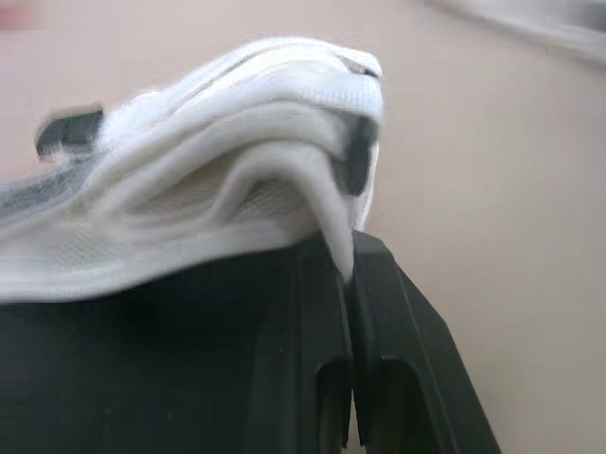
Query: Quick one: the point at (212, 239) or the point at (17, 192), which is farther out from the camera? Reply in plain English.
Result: The point at (17, 192) is deeper.
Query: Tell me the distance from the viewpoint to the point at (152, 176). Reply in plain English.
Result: It's about 8.0 cm away.
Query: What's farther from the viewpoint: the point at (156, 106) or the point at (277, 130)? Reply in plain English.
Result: Looks like the point at (156, 106).
